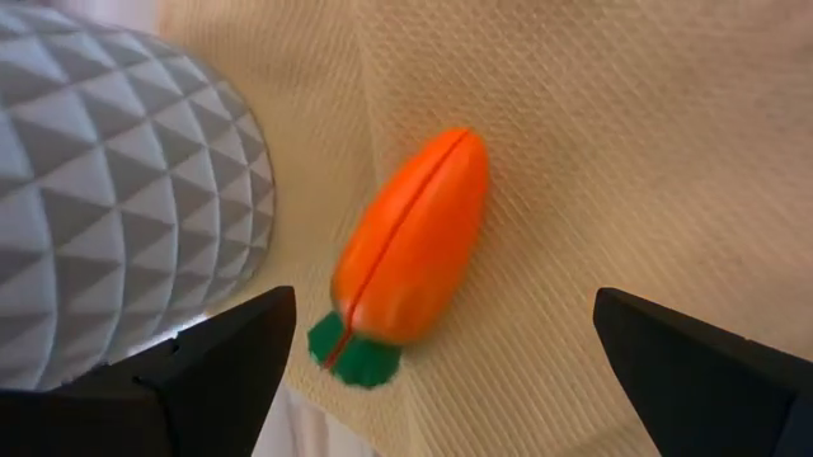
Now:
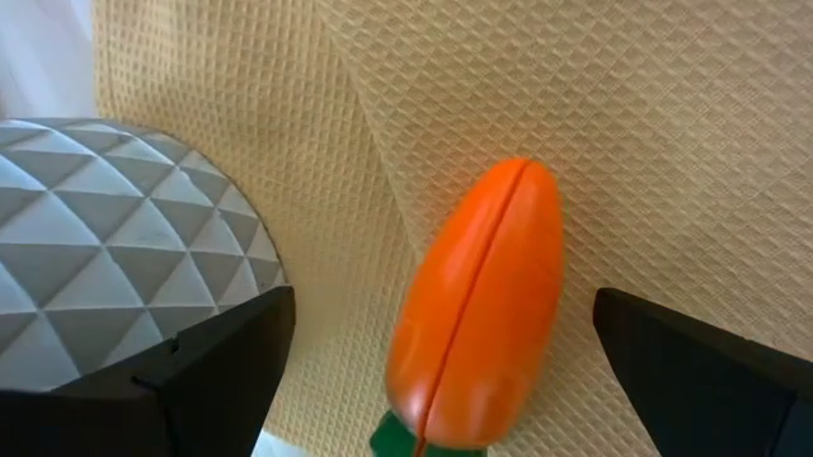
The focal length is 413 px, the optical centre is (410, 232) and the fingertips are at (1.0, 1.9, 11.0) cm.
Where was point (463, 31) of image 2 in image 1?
[446, 31]
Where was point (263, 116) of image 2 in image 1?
[287, 62]
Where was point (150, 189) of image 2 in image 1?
[190, 92]
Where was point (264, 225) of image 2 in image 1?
[268, 151]
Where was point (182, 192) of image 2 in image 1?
[213, 106]
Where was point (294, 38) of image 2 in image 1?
[324, 8]
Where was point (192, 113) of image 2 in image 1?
[231, 49]
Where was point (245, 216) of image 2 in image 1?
[254, 139]
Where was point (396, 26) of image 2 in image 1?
[401, 17]
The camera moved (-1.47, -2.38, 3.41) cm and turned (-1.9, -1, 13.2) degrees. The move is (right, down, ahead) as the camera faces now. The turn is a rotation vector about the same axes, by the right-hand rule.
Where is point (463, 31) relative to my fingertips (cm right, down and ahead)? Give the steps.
In image 1: (446, 31)
Lens distortion: small
With the camera's turn undone = (446, 31) rotated by (1.9, 1, -13.2) degrees = (405, 10)
Parallax in x = 405 − 463 = -58 px
Pixels from centre = 405 − 410 = -5 px
Depth = (focal length × move right − pixels from centre × move ahead) / parallax = (413 × (-1.47) − (-5) × 3.41) / (-58) = (-607.11 − (-17.05)) / (-58) = -590.06 / (-58) = 10.2 cm
Right of the camera = (x − centre x) × depth / focal length = (463 − 410) × 10.2 / 413 = 1.3 cm
Down from the camera = (y − centre y) × depth / focal length = (31 − 232) × 10.2 / 413 = -5.0 cm
From the fingertips = (right, down, depth) − fingertips = (1.3, -5.0, 10.2) − (1.0, 1.9, 11.0) = (0.3, -6.9, -0.8) cm
Between the fingers? no
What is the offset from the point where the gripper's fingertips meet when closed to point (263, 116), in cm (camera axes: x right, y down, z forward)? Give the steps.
In image 1: (287, 62)
Lens distortion: small
With the camera's turn undone = (287, 62) rotated by (1.9, 1, -13.2) degrees = (256, 79)
Parallax in y = 79 − 116 = -37 px
Pixels from centre = 79 − 232 = -153 px
Depth = (focal length × move down − pixels from centre × move ahead) / parallax = (413 × (-2.38) − (-153) × 3.41) / (-37) = (-982.94 − (-521.73)) / (-37) = -461.21 / (-37) = 12.5 cm
Right of the camera = (x − centre x) × depth / focal length = (263 − 410) × 12.5 / 413 = -4.4 cm
Down from the camera = (y − centre y) × depth / focal length = (116 − 232) × 12.5 / 413 = -3.5 cm
From the fingertips = (right, down, depth) − fingertips = (-4.4, -3.5, 12.5) − (1.0, 1.9, 11.0) = (-5.4, -5.4, 1.5) cm
Between the fingers? no
